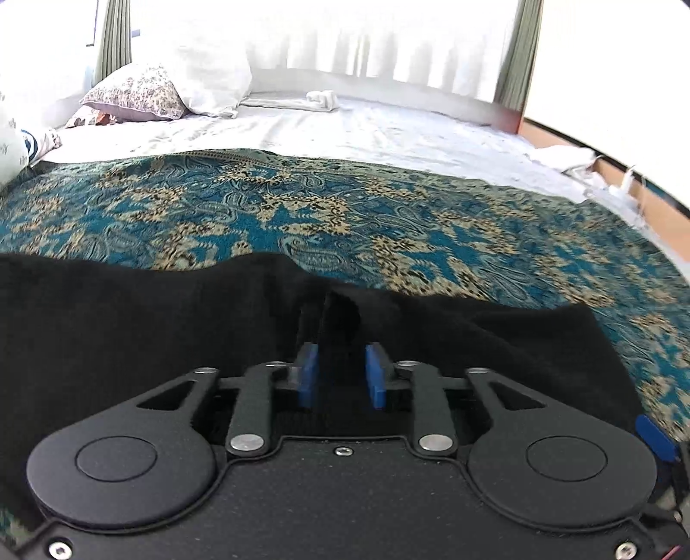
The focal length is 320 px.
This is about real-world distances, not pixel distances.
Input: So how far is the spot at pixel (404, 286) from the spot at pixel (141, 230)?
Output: Around 12.0in, point to point.
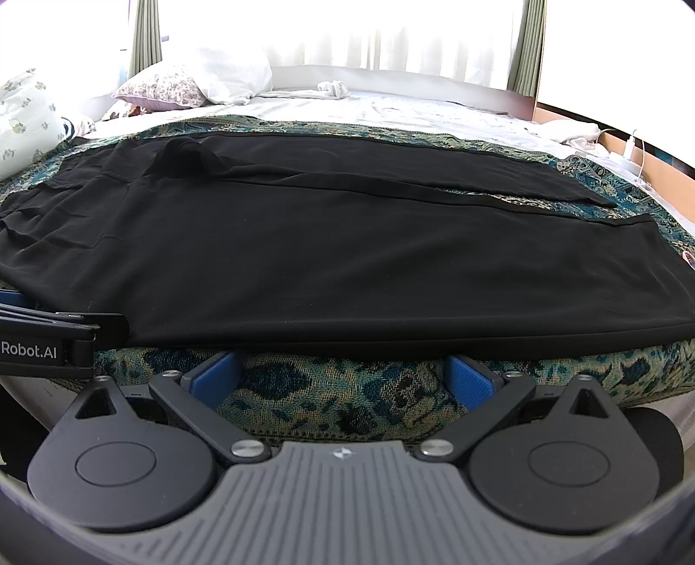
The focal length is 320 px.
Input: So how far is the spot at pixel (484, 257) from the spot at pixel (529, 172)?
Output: Around 14.5in, point to point.
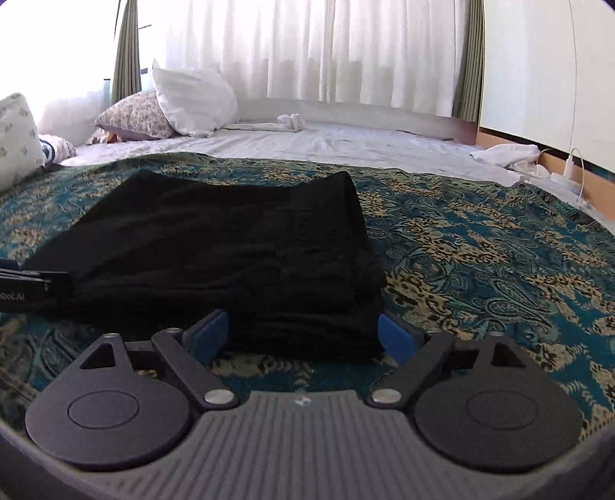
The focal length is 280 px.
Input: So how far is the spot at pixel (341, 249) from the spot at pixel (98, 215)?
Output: Around 11.0in, point to point.
